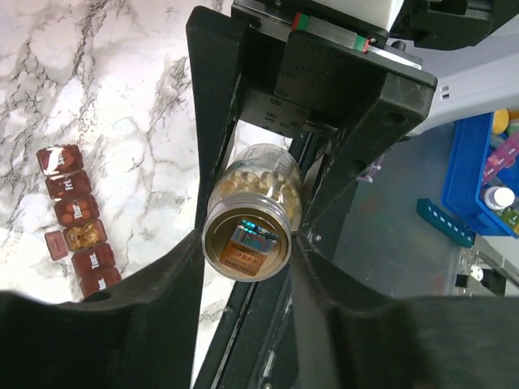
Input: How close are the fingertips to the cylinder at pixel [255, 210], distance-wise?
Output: The fingertips are 22 millimetres from the cylinder at pixel [255, 210].
